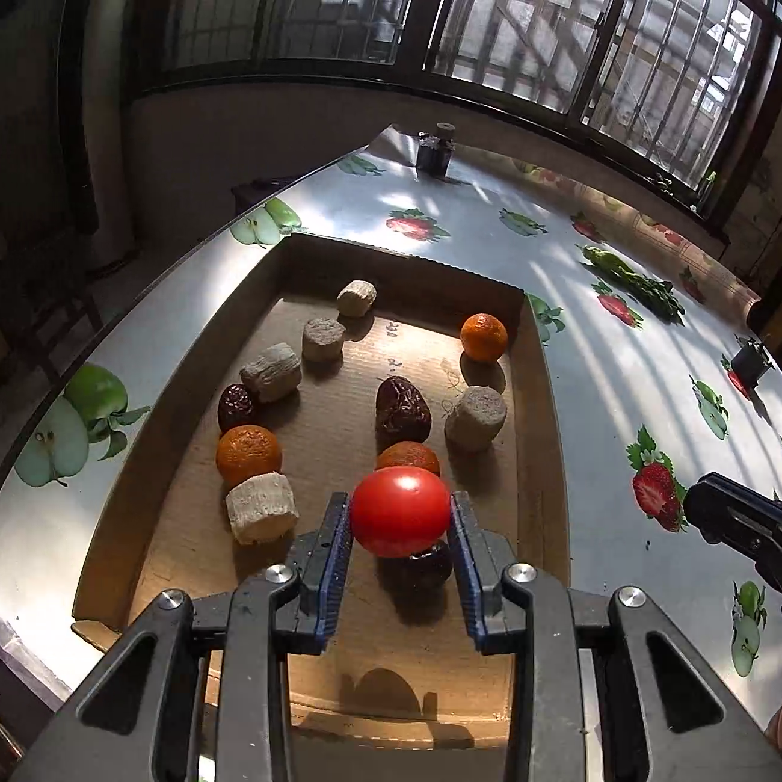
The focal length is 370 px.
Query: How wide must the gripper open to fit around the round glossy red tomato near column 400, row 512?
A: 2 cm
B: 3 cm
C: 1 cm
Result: B
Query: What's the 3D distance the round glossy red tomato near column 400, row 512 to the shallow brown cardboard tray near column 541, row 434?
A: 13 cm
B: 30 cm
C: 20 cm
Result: A
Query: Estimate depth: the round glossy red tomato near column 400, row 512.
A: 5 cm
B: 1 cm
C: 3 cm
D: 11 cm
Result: D
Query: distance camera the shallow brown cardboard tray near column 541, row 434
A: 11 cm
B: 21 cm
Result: B
